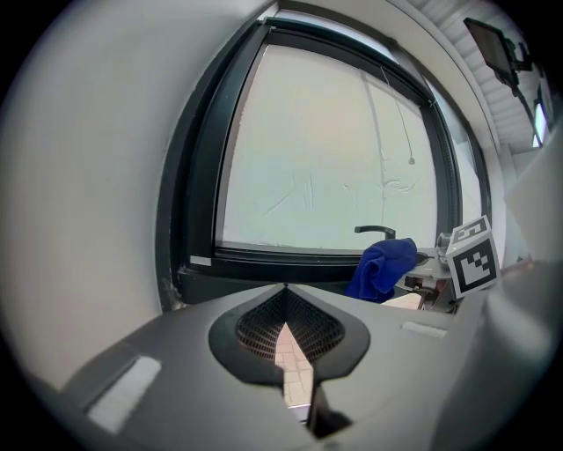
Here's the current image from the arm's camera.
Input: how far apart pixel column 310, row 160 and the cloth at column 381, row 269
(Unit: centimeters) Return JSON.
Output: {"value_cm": 26}
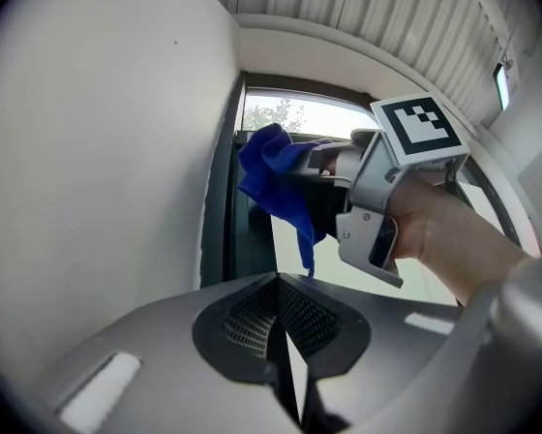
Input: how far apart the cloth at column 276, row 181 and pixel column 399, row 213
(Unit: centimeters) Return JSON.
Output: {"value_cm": 13}
